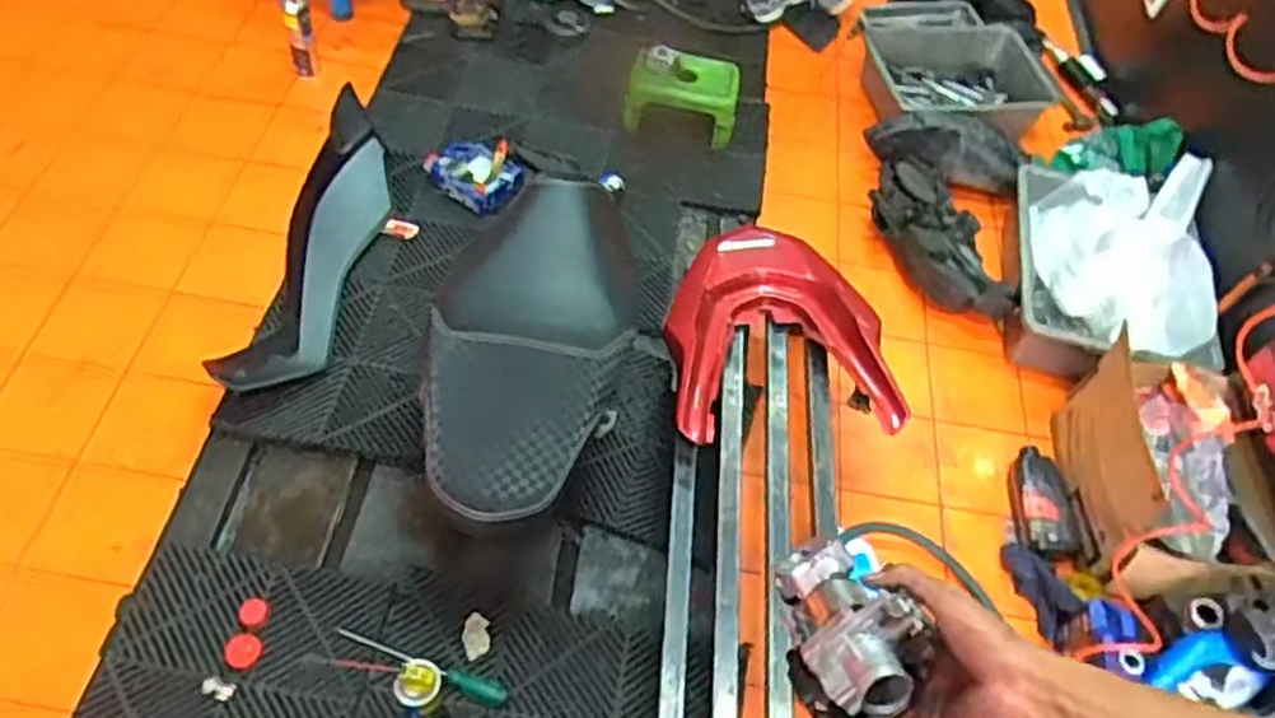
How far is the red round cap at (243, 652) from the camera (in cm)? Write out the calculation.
Opposite edges: (222, 652), (263, 652)
Actual size parallel to the image plane ≈ 6.7 cm
Size in the image = 263 − 222 = 41 px
Focal length ≈ 880 px
Distance = focal length × actual size ÷ size in the image = 880 × 6.7 ÷ 41 = 143.8 cm
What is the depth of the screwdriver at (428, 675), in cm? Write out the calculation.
Opposite edges: (335, 632), (508, 692)
Actual size parallel to the image plane ≈ 29.9 cm
Size in the image = √((508 − 335)² + (692 − 632)²) = 183 px
Distance = focal length × actual size ÷ size in the image = 880 × 29.9 ÷ 183 = 143.8 cm
